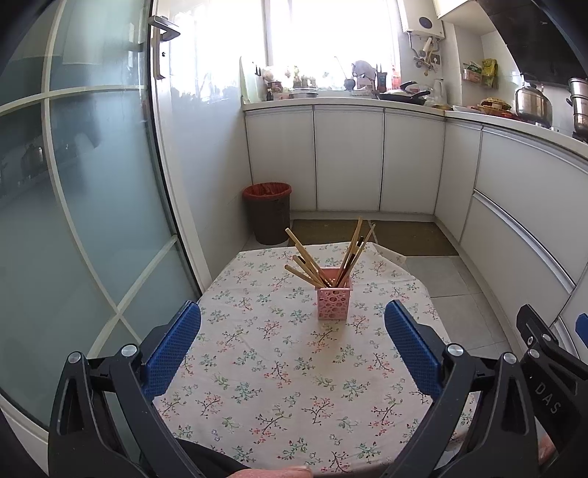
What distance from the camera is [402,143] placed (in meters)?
1.123

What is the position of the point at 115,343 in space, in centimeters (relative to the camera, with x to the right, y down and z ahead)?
(-30.0, 17.4, 26.2)

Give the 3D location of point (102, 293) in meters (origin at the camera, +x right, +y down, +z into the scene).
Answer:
(-0.308, 0.086, 0.259)

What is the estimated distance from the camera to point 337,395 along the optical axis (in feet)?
1.095

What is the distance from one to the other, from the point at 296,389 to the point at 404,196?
1.297m

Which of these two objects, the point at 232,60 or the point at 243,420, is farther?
the point at 232,60

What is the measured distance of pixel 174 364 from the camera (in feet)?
0.250

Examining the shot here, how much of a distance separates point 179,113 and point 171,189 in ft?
1.128

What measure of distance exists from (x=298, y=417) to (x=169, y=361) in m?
0.347

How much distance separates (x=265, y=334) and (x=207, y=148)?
72.8 centimetres

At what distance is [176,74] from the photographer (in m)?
0.521

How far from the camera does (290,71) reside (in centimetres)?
145.0

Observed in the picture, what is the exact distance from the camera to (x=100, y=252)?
268mm

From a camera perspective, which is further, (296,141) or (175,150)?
(296,141)

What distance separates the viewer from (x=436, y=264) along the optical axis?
3.318 ft

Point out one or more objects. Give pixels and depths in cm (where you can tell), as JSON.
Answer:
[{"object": "sunlit window", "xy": [330, 33]}, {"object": "bench", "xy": [257, 367], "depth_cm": 39.6}]

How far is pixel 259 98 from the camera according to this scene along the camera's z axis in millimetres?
1352
